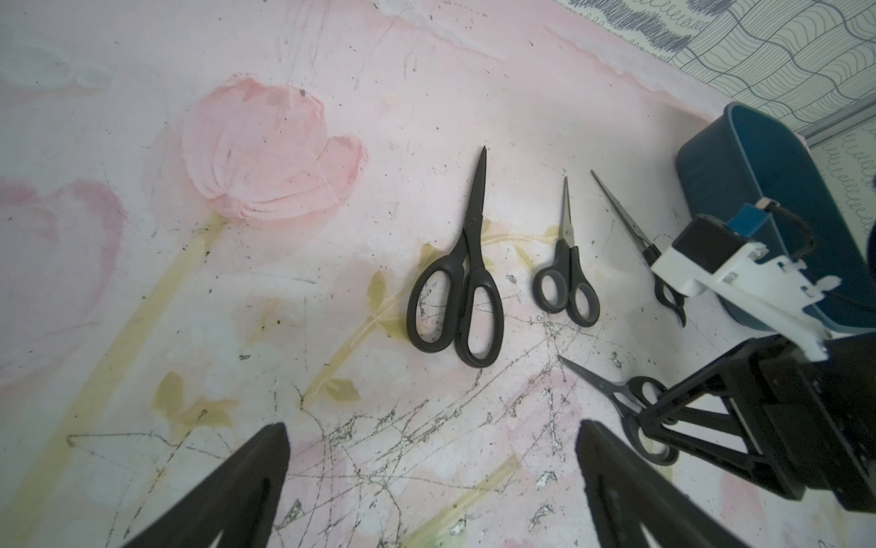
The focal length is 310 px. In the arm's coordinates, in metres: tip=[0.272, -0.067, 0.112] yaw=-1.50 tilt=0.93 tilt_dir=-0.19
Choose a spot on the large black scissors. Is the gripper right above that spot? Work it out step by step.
Large black scissors: pixel (631, 389)
Spot straight below the gripper: (377, 428)
Error right in the image ~ 0.202 m
Error up in the image ~ 0.024 m
Image right, in the arm's axes = (cos(yaw), sin(yaw)) = (cos(-1.50), sin(-1.50)) = (0.071, -0.997)
Image up, in the arm's axes = (-sin(yaw), cos(yaw)) = (0.997, 0.071)
Move = error right * image right + error up * image up = 0.202 * (0.071, -0.997) + 0.024 * (0.997, 0.071) = (0.038, -0.200) m
Goal = tip + move = (0.272, -0.067) + (0.038, -0.200) = (0.310, -0.267) m
Length of the move = sqrt(0.038**2 + (-0.200)**2) = 0.204 m
Lined up (within 0.02 m)? 0.204 >= 0.02, so no
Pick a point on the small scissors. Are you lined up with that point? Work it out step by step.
Small scissors: pixel (649, 250)
Spot straight below the gripper: (377, 428)
Error right in the image ~ 0.259 m
Error up in the image ~ 0.146 m
Image right, in the arm's axes = (cos(yaw), sin(yaw)) = (cos(-1.50), sin(-1.50)) = (0.071, -0.997)
Image up, in the arm's axes = (-sin(yaw), cos(yaw)) = (0.997, 0.071)
Move = error right * image right + error up * image up = 0.259 * (0.071, -0.997) + 0.146 * (0.997, 0.071) = (0.164, -0.248) m
Goal = tip + move = (0.272, -0.067) + (0.164, -0.248) = (0.436, -0.315) m
Length of the move = sqrt(0.164**2 + (-0.248)**2) = 0.297 m
Lined up (within 0.02 m)? 0.297 >= 0.02, so no
